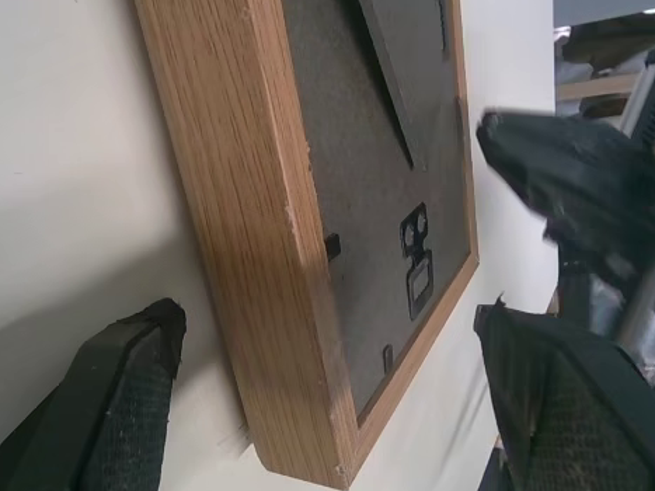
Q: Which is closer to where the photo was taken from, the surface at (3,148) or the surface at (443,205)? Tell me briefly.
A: Looks like the surface at (3,148).
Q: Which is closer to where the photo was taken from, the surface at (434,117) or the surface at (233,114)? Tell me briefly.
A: Looks like the surface at (233,114).
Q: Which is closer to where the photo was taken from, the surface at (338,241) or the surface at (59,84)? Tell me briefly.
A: Looks like the surface at (59,84).
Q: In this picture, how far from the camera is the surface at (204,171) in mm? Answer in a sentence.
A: The camera is 96 mm from the surface at (204,171).
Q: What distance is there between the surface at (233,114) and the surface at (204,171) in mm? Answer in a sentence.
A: The distance is about 12 mm.
